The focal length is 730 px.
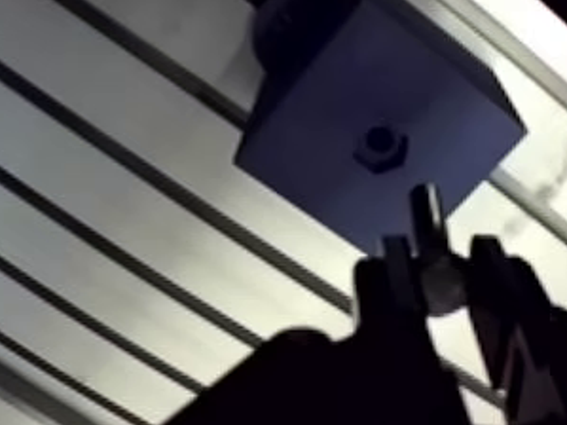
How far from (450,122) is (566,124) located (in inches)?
3.88

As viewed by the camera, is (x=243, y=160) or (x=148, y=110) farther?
(x=148, y=110)

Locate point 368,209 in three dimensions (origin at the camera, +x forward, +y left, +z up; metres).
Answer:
(0.261, -0.031, 0.001)

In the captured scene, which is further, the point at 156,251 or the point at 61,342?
the point at 61,342

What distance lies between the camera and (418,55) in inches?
9.17

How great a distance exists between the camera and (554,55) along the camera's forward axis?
29.7 cm

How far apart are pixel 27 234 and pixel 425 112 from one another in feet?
0.74

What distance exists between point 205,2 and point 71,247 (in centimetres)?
14.8

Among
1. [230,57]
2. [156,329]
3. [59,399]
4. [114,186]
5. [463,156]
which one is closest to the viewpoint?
[463,156]

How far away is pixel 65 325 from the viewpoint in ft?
1.29

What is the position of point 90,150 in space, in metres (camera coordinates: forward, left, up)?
(0.339, 0.092, 0.029)

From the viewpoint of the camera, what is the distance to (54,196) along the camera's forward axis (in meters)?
0.35

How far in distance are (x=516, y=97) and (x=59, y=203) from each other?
225 mm

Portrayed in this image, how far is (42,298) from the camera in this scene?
386 mm

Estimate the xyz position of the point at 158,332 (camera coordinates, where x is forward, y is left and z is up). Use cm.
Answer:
(38.9, 6.8, -6.5)

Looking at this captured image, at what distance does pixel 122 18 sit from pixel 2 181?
0.366 feet

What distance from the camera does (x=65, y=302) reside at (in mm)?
392

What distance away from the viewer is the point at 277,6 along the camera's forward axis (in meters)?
0.29

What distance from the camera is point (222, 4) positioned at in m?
0.30

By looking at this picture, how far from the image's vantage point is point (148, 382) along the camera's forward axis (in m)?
0.41

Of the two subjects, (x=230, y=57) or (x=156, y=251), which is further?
(x=156, y=251)

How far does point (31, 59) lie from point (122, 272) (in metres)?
0.12

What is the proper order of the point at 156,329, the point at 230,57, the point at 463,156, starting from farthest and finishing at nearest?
1. the point at 156,329
2. the point at 230,57
3. the point at 463,156
